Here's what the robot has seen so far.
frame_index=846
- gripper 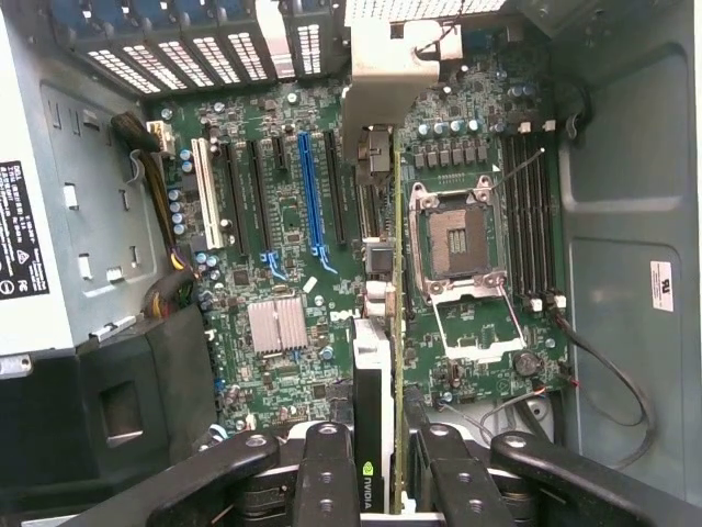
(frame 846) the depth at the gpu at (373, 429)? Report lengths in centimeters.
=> 12.2 centimeters.
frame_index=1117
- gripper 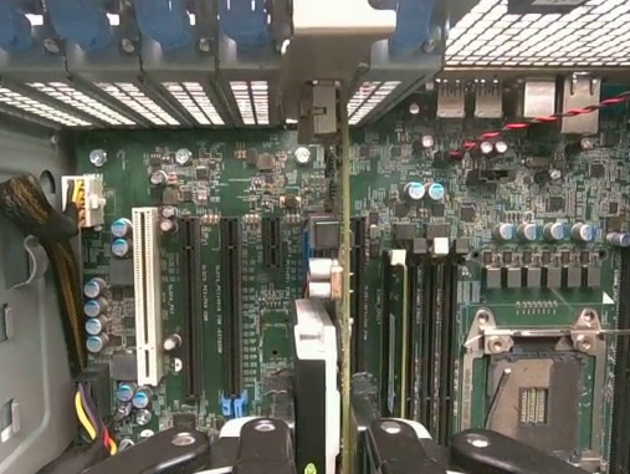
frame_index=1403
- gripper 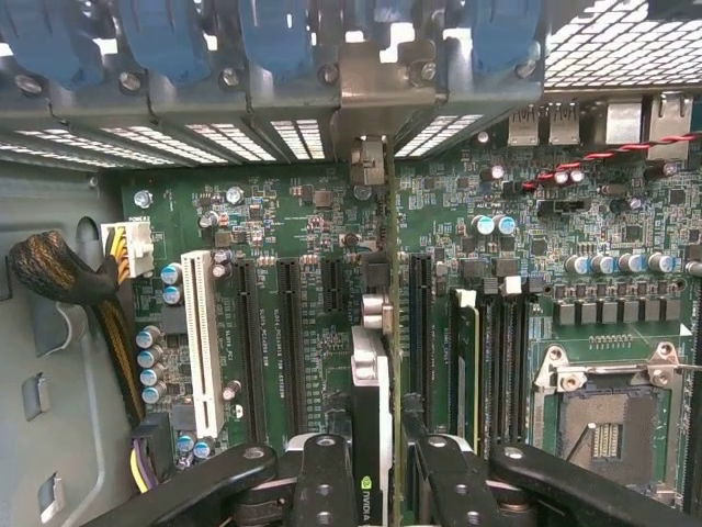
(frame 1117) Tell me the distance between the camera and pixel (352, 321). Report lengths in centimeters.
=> 25.1 centimeters.
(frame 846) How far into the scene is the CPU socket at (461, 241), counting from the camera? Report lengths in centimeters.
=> 36.1 centimeters.
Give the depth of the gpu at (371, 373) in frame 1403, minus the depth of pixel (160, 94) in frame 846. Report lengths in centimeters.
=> -19.5 centimeters.
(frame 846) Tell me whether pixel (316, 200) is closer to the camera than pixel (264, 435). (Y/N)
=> N.
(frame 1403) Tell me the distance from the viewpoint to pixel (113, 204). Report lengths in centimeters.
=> 20.2 centimeters.
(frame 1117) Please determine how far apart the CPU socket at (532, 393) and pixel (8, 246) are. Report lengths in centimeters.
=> 25.8 centimeters.
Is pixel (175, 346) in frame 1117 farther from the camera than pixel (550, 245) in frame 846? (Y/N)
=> N.
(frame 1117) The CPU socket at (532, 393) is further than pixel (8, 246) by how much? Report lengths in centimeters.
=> 7.6 centimeters.
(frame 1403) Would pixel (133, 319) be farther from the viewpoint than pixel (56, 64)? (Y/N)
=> Y.
